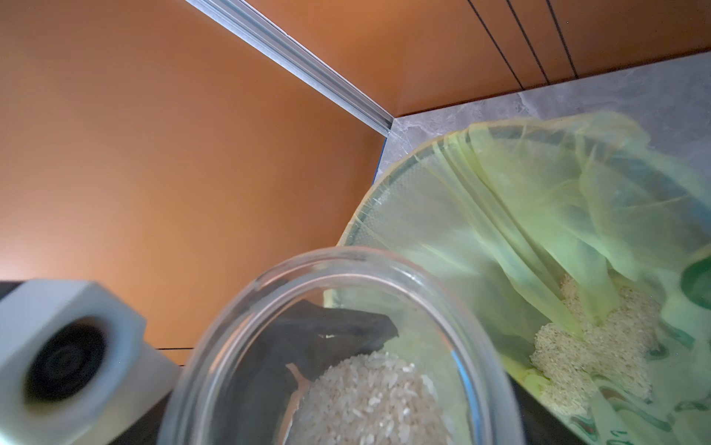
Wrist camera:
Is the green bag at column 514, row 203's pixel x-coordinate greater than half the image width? Yes.
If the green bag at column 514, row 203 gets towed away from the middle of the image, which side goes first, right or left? Right.
